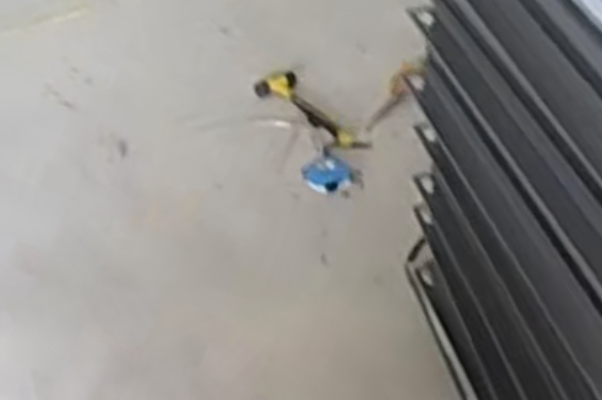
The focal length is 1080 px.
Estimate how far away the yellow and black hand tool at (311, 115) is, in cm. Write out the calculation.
Opposite edges: (263, 76), (363, 148)
Physical span across the line of sight ~ 22.1 cm
Apparent span = sqrt((363 - 263)**2 + (148 - 76)**2) = 123 px
Depth = focal length * physical span / apparent span = 1080 * 22.1 / 123 = 194.0 cm
